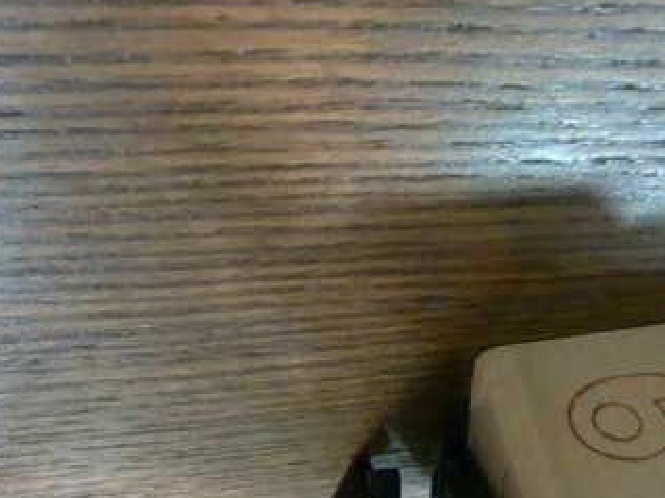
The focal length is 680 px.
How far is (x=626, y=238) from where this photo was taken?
0.240ft

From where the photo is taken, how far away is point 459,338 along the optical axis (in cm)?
8.0

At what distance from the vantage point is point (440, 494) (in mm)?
79

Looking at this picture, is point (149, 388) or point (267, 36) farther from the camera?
point (149, 388)

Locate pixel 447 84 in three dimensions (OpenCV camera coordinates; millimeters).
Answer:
(10, -15, 60)

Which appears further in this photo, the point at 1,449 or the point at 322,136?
the point at 1,449

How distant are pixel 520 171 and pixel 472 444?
0.037 meters

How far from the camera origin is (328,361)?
80 millimetres

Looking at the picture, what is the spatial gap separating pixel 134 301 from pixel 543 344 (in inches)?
1.87

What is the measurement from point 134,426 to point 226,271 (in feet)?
0.086

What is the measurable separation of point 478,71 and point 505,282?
0.026 metres

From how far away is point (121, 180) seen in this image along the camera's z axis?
0.063m

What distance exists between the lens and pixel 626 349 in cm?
8.0

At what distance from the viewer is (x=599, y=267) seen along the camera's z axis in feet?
0.247

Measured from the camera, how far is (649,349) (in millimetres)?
79

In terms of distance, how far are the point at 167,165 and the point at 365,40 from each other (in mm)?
21

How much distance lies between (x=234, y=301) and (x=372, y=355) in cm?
1.8

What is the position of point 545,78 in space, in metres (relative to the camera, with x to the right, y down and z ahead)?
(0.019, -0.016, 0.061)

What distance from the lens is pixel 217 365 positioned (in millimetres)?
79

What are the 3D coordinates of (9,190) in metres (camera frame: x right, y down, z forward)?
(-0.029, -0.005, 0.063)

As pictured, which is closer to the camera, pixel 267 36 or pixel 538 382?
pixel 267 36
